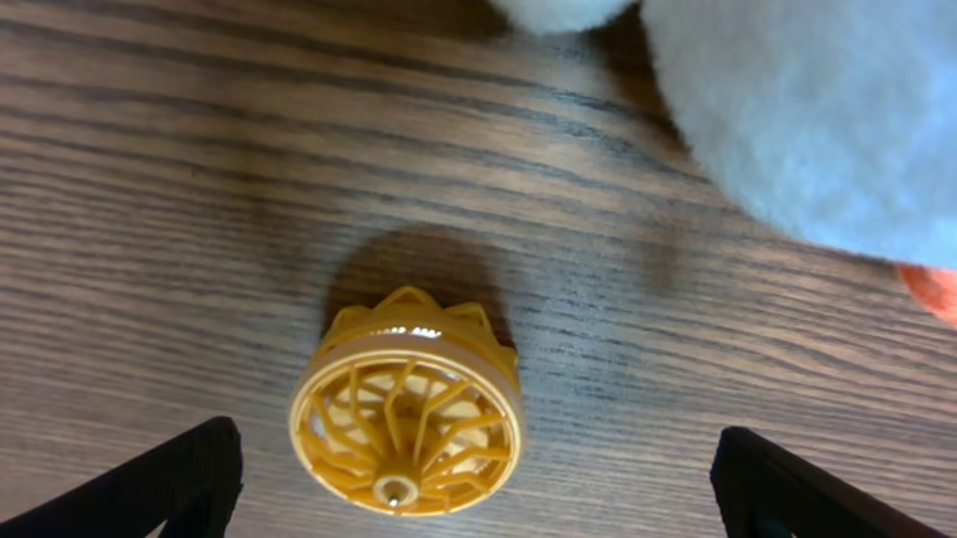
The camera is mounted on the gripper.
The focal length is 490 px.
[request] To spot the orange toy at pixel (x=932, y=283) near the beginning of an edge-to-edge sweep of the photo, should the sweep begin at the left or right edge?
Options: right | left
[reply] right
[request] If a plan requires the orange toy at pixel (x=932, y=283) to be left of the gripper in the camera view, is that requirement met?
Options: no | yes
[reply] no
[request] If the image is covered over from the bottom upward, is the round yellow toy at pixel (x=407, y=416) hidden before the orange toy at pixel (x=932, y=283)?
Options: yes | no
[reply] yes
